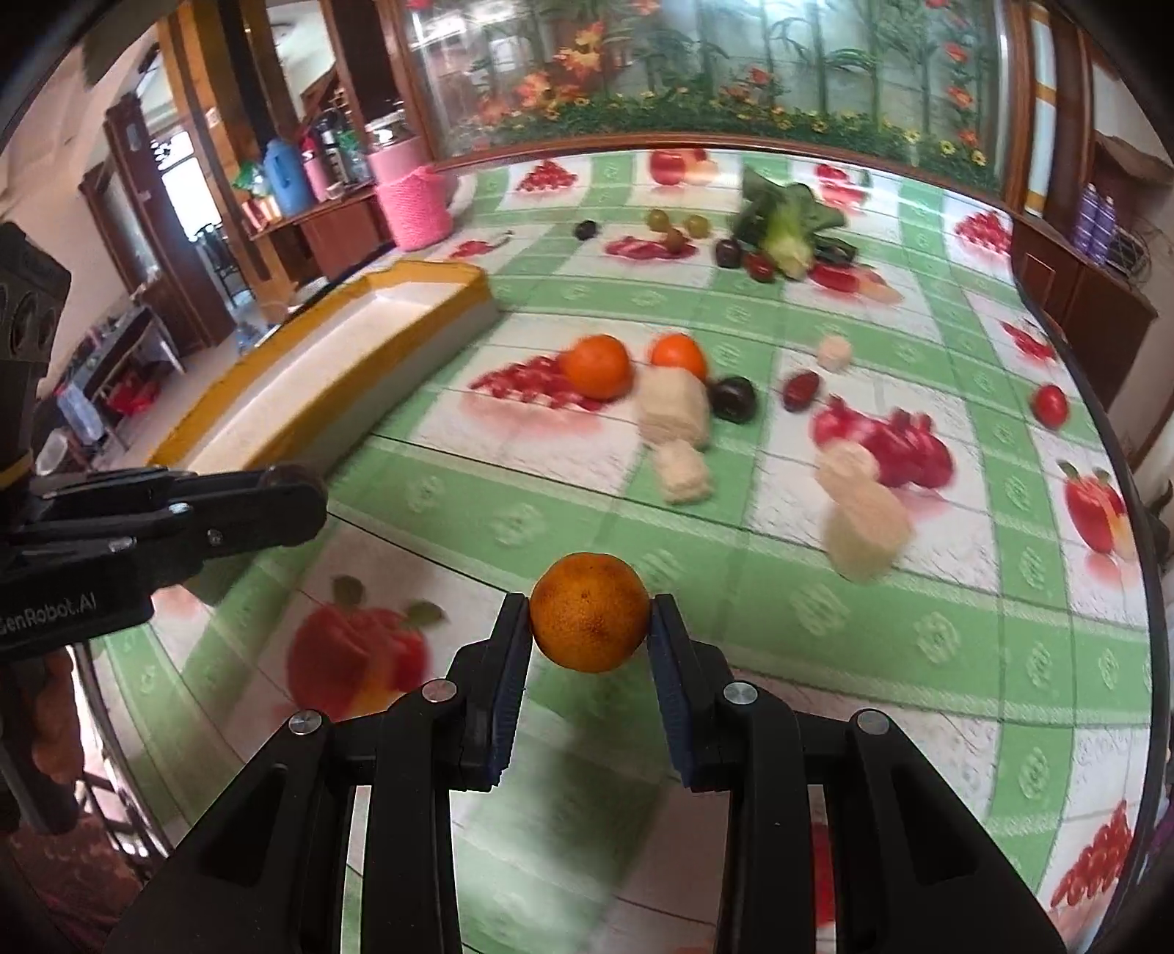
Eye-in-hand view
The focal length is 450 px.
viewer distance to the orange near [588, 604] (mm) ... 105
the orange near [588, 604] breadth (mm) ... 30
